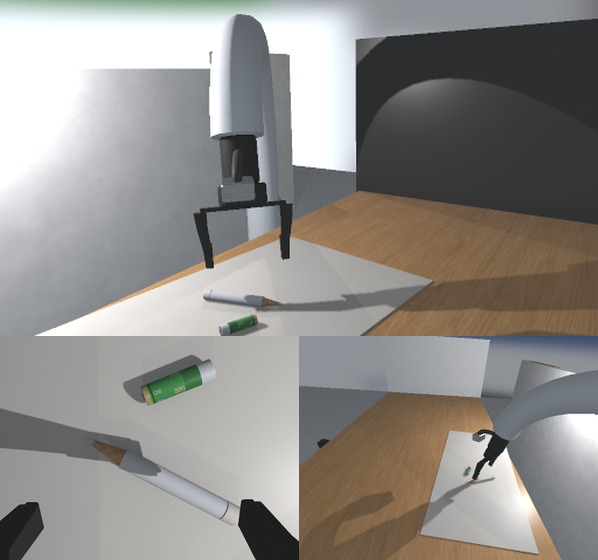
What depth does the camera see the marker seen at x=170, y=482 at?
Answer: 158 millimeters
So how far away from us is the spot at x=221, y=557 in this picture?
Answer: 177 millimeters
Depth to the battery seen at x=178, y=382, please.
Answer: 151 millimeters
